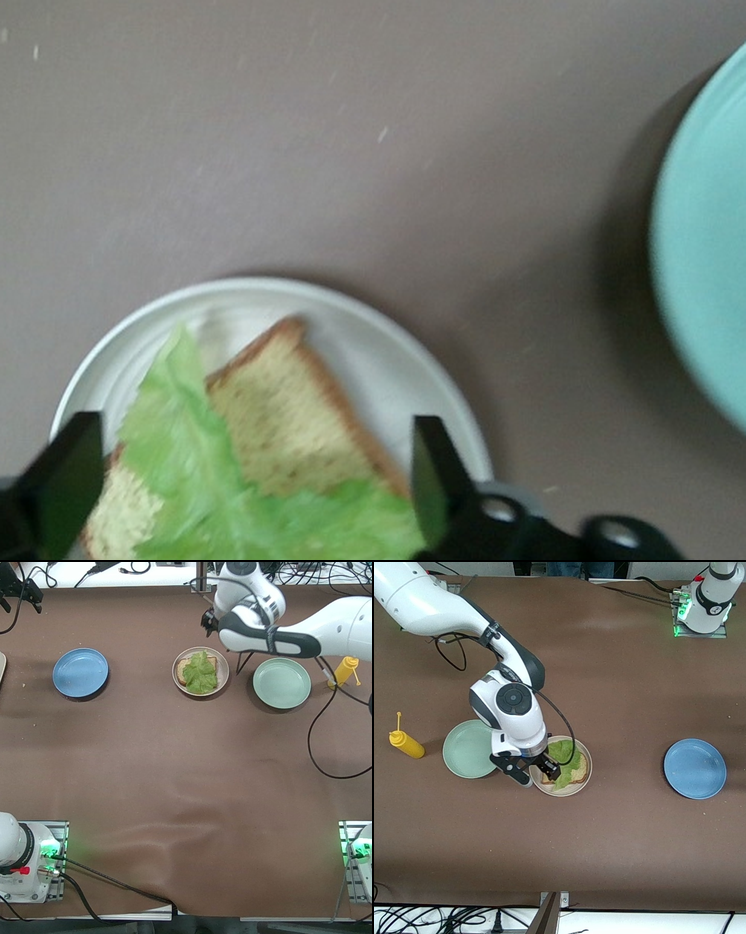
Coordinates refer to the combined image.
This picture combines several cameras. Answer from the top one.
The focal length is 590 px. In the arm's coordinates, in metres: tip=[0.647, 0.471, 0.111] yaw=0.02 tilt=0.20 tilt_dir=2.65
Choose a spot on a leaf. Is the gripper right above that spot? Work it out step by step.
Leaf: at (252, 509)
Spot straight below the gripper: (314, 350)
Offset right in the picture: about -0.022 m
Offset up in the picture: about -0.059 m
Picture right, in the arm's axes = (cos(yaw), sin(yaw)) = (cos(0.02), sin(0.02)) = (1.000, 0.020)
Picture up, in the arm's axes = (-sin(yaw), cos(yaw)) = (-0.020, 1.000)
Move = offset right * picture right + offset up * picture up = -0.022 * (1.000, 0.020) + (-0.059) * (-0.020, 1.000) = (-0.021, -0.059) m
Target = tip + move = (0.647, 0.471) + (-0.021, -0.059) = (0.626, 0.412) m
Length of the move = sqrt((-0.021)^2 + (-0.059)^2) = 0.063 m
Lined up (within 0.02 m)? 0.063 >= 0.02, so no
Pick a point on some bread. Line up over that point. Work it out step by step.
Bread: at (284, 412)
Spot straight below the gripper: (314, 350)
Offset right in the picture: about -0.013 m
Offset up in the picture: about -0.026 m
Picture right, in the arm's axes = (cos(yaw), sin(yaw)) = (cos(0.02), sin(0.02)) = (1.000, 0.020)
Picture up, in the arm's axes = (-sin(yaw), cos(yaw)) = (-0.020, 1.000)
Move = offset right * picture right + offset up * picture up = -0.013 * (1.000, 0.020) + (-0.026) * (-0.020, 1.000) = (-0.012, -0.026) m
Target = tip + move = (0.647, 0.471) + (-0.012, -0.026) = (0.635, 0.445) m
Length of the move = sqrt((-0.012)^2 + (-0.026)^2) = 0.029 m
Lined up to begin with (within 0.02 m)? 0.029 >= 0.02, so no
